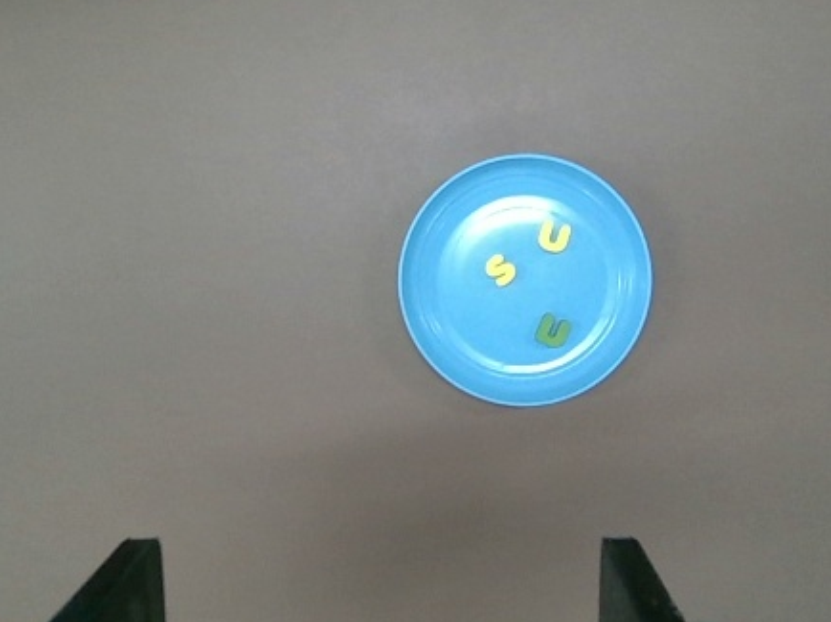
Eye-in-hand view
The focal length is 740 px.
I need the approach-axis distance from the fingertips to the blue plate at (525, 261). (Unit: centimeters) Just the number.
43.8
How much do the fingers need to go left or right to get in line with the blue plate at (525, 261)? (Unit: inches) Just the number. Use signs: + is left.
-3.4
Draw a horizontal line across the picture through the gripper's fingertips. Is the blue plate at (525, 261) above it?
yes
